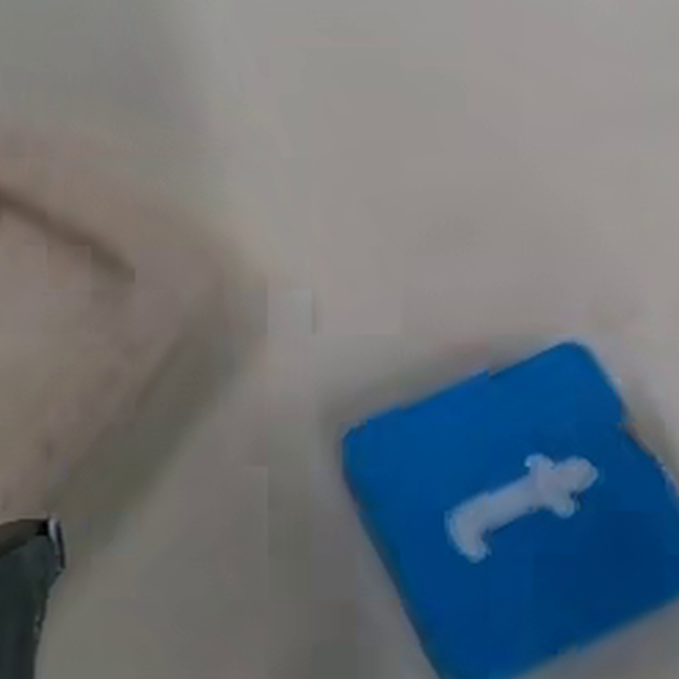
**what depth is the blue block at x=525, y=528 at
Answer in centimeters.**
Approx. 12.6 centimeters.

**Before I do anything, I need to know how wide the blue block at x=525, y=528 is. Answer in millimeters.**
Approx. 34 millimeters.

